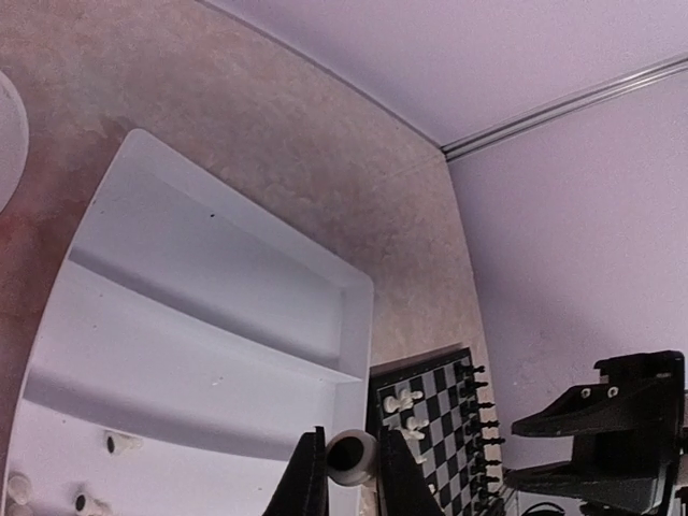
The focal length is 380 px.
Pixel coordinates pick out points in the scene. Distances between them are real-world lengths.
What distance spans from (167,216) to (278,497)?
0.801 ft

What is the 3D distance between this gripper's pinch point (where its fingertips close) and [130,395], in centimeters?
18.1

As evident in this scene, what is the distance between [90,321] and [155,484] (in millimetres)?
113

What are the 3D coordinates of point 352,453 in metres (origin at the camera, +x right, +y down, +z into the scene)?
(0.002, 0.051, 0.091)

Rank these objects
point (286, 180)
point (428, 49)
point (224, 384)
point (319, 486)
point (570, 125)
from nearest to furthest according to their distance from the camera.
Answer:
point (319, 486) → point (224, 384) → point (286, 180) → point (428, 49) → point (570, 125)

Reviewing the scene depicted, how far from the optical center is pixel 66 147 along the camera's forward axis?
0.678 feet

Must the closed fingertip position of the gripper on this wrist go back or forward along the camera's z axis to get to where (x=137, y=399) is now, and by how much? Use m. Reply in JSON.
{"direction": "forward", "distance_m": 0.113}

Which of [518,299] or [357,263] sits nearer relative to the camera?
[357,263]

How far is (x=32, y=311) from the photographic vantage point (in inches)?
6.71

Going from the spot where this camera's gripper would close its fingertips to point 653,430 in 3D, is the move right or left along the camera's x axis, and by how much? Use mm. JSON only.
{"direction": "right", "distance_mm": 150}

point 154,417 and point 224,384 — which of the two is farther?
point 224,384

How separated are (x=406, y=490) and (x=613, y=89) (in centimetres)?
86.0

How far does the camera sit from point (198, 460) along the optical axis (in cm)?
22.5

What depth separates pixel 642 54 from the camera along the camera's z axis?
504 millimetres

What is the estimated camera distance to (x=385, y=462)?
76 mm

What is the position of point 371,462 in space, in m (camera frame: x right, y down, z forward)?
(0.007, 0.051, 0.086)

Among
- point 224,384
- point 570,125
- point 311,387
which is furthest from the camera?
point 570,125

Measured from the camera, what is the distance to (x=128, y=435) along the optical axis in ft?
0.64

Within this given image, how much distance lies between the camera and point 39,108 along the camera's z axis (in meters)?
0.19

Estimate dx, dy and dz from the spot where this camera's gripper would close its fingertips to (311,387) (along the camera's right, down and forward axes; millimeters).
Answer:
(-32, 64, 231)

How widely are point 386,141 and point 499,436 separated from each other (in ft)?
2.12

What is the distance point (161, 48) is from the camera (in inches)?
11.30

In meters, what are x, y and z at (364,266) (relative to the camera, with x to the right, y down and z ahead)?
(0.023, 0.009, 0.446)

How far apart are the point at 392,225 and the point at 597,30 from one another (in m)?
0.50

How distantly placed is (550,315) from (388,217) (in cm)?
42.3

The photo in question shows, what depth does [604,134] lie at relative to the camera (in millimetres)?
628
